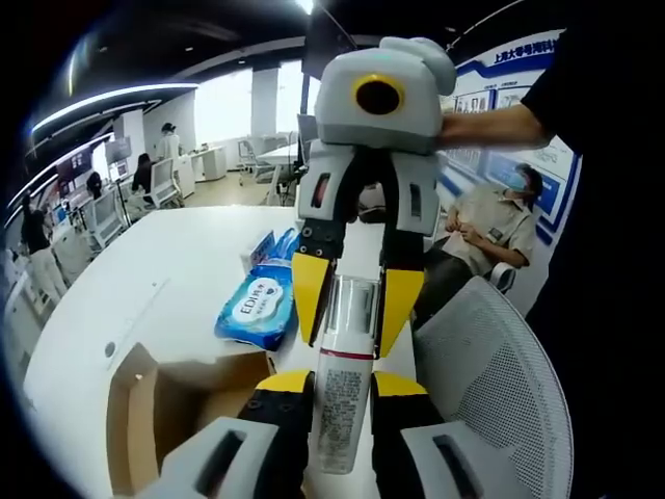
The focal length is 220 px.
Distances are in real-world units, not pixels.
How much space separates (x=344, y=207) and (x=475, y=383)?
0.28 meters

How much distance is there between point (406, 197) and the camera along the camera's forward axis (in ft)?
0.39

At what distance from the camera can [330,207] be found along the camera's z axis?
0.12 metres

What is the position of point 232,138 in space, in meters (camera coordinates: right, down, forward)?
(-2.185, -2.615, 3.392)

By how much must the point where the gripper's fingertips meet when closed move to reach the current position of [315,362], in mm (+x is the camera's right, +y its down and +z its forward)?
(-38, 89, 187)

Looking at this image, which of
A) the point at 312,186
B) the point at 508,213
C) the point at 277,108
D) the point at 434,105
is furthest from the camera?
the point at 277,108

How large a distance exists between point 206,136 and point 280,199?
2.98 meters

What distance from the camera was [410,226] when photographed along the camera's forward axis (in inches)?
4.61

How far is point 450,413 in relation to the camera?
24.1 centimetres

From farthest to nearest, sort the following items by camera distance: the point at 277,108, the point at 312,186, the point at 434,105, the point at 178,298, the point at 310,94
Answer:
the point at 277,108
the point at 310,94
the point at 178,298
the point at 312,186
the point at 434,105

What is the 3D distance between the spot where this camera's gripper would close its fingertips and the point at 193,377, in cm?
22.4

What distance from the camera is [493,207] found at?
928 mm

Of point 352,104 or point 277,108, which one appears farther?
point 277,108

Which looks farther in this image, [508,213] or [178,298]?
[508,213]

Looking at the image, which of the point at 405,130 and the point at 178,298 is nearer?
the point at 405,130

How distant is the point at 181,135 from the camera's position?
2947 mm

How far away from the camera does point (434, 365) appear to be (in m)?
0.30

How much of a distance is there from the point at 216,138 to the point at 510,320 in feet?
16.33

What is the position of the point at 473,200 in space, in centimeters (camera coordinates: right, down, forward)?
(73.5, -39.2, 102.6)

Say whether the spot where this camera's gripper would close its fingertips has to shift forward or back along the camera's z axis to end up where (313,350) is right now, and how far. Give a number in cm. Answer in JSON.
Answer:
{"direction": "forward", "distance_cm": 20.3}

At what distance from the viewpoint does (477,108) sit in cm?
156.6

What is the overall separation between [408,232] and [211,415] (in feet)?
1.07

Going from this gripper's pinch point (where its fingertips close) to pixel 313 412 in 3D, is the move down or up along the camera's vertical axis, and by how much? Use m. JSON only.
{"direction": "down", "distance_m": 0.023}

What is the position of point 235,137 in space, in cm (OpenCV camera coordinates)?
(-212.1, -263.3, 340.3)

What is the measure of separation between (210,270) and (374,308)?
18.73 inches

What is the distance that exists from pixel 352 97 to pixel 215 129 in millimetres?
4870

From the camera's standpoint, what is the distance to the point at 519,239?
2.651 feet
